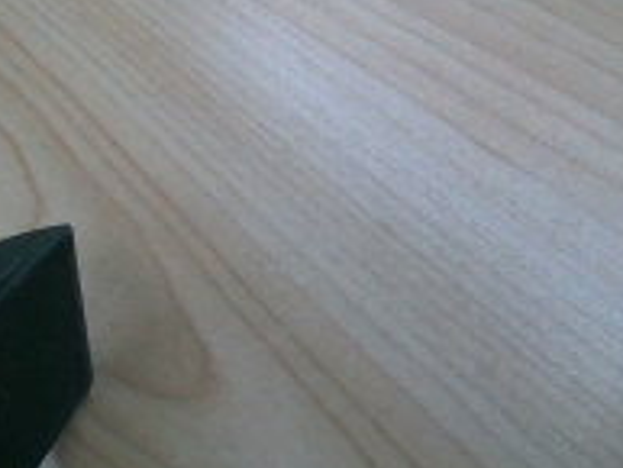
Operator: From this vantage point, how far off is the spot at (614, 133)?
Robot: I'd say 10.9 centimeters.
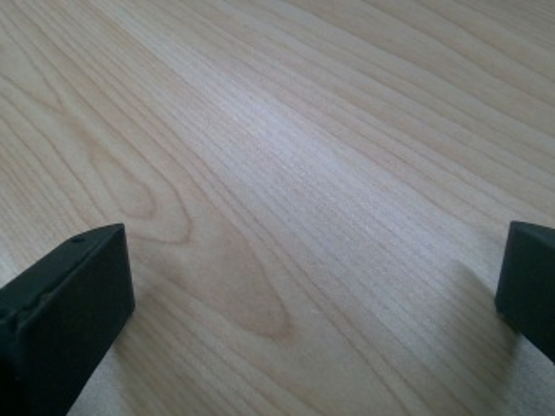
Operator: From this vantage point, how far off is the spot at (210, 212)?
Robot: I'd say 10.7 centimeters.
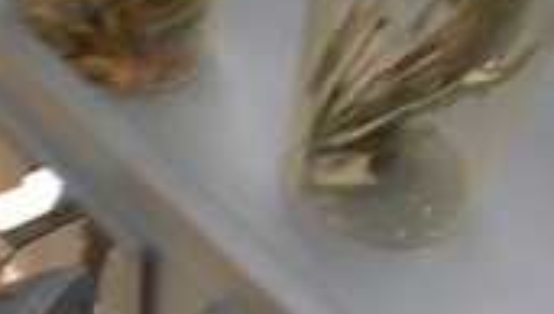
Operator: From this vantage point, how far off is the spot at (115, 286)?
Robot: I'd say 22.0 centimeters.
